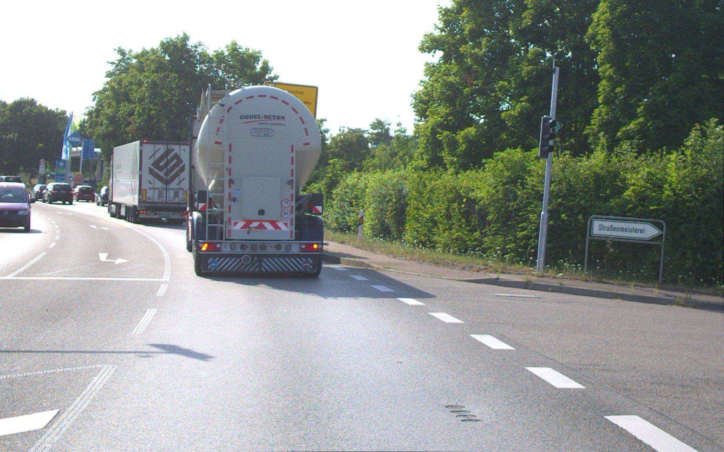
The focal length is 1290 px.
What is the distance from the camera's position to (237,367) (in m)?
12.0

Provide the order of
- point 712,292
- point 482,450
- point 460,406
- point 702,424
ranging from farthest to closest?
point 712,292, point 460,406, point 702,424, point 482,450

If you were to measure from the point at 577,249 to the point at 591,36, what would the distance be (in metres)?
9.34

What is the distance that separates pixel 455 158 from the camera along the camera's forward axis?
131 feet

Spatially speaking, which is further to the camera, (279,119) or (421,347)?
(279,119)

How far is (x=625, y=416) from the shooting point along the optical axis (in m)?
9.55

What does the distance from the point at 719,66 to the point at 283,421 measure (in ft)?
77.5

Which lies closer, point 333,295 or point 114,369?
point 114,369

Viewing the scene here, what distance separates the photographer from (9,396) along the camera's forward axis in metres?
10.0

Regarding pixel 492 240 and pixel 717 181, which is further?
pixel 492 240

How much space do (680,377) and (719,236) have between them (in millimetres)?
14487

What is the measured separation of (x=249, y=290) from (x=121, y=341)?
7.89 metres

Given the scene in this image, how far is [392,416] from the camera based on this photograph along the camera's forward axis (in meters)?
9.41

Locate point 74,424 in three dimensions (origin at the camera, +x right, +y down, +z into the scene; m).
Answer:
(-1.96, 1.38, 8.86)

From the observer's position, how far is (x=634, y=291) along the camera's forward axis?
950 inches

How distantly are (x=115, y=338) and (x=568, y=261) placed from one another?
16.0 m

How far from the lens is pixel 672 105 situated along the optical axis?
98.7 feet

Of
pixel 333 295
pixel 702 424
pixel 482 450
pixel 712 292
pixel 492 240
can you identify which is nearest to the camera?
pixel 482 450

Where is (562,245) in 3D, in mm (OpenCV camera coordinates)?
(4421, 513, 28223)

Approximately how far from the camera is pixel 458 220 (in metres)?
32.5

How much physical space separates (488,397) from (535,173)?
20.0 metres

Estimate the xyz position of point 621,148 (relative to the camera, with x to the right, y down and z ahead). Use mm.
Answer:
(6451, -1771, 31744)

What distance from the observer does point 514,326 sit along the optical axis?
16505mm
